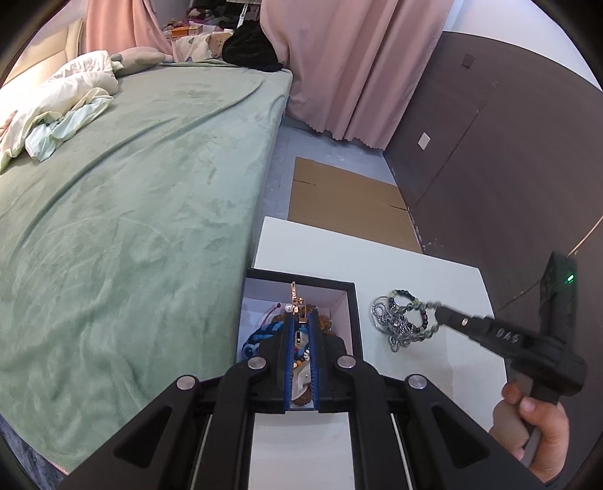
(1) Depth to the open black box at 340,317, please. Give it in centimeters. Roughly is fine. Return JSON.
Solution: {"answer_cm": 23}
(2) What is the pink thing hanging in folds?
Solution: It is a curtain.
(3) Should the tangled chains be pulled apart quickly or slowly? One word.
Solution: Slowly
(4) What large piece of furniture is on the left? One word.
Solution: Bed
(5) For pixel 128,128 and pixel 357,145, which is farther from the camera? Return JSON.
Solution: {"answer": "pixel 357,145"}
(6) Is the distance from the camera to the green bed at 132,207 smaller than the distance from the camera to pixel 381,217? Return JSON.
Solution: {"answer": true}
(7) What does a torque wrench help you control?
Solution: How tightly a bolt is turned
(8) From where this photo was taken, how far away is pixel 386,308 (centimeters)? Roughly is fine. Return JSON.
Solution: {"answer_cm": 29}
